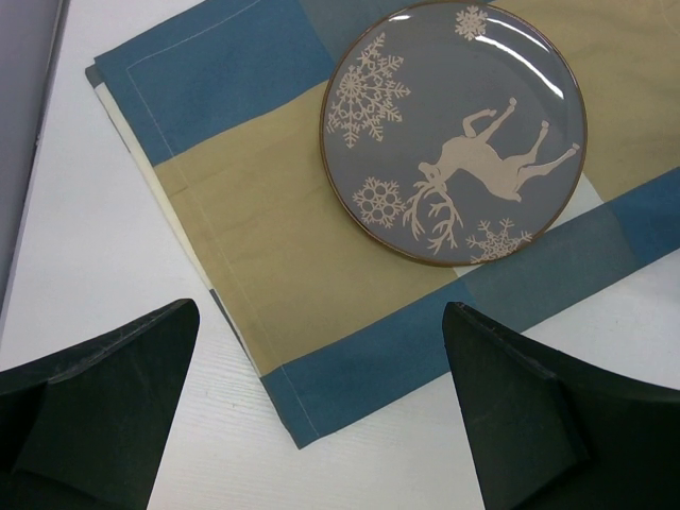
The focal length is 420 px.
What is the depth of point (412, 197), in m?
0.337
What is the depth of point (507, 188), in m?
0.338
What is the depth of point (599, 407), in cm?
6.2
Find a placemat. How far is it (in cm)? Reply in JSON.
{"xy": [210, 96], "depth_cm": 34.2}
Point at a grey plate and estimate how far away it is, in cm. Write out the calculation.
Position in the image: (454, 114)
Opposite edges: (321, 133), (585, 133)
Span in pixels = 585 - 321 = 264 px
Physical span ≈ 21.6 cm
Distance from the camera = focal length * physical span / span in pixels = 420 * 21.6 / 264 = 34.4 cm
